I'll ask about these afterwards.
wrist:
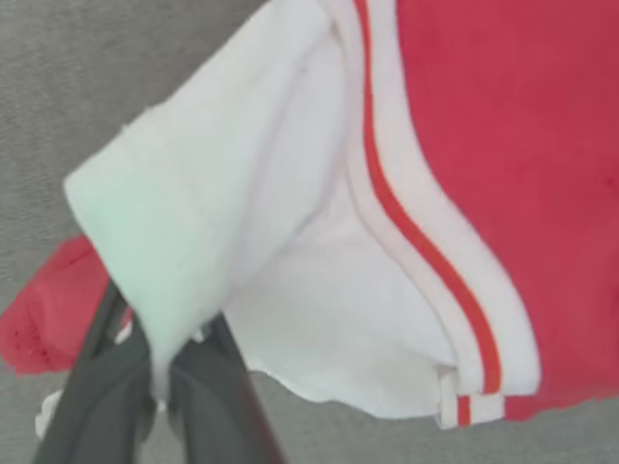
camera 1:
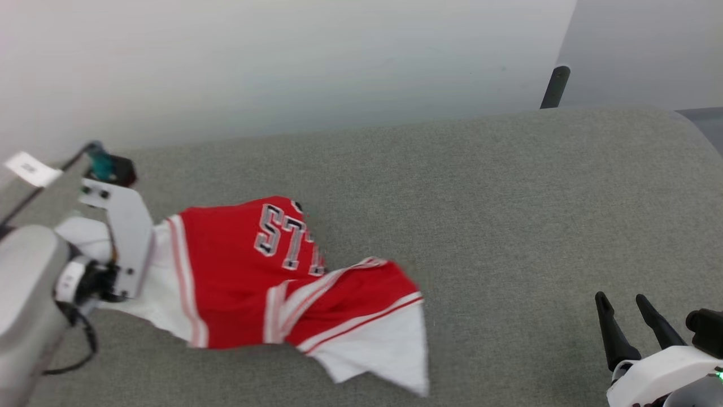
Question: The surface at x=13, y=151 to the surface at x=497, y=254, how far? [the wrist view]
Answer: ~180 mm

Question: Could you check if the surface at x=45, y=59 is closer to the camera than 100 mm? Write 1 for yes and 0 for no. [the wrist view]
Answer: 0

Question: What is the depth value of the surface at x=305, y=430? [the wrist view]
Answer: It's 239 mm away.

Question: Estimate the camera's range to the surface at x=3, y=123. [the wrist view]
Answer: 218 mm, roughly.

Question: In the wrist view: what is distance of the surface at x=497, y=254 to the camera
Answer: Approximately 138 mm.

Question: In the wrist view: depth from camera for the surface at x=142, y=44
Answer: Looks like 216 mm.

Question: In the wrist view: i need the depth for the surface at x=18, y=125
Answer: Looks like 218 mm.

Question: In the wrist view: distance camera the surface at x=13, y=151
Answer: The depth is 219 mm.

